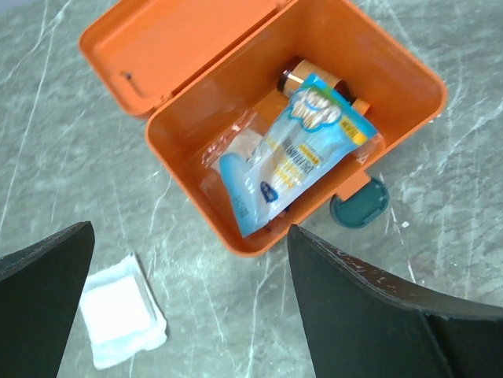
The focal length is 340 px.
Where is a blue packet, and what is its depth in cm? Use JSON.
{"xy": [318, 130], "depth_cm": 33.8}
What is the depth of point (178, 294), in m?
0.400
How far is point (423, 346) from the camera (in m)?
0.058
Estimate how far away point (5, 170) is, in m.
0.481
